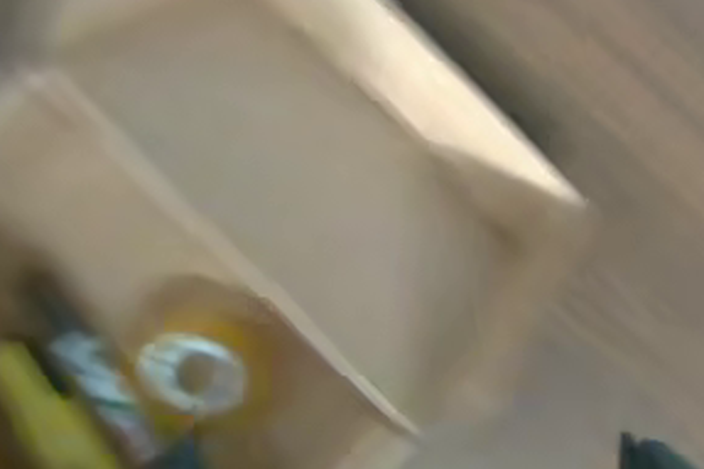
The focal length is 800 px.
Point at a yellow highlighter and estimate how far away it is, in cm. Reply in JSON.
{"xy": [62, 438], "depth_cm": 35.6}
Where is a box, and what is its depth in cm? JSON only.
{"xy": [229, 136], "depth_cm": 31.7}
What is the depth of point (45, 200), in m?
0.372
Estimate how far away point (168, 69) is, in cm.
31.6
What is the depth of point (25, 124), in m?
0.310
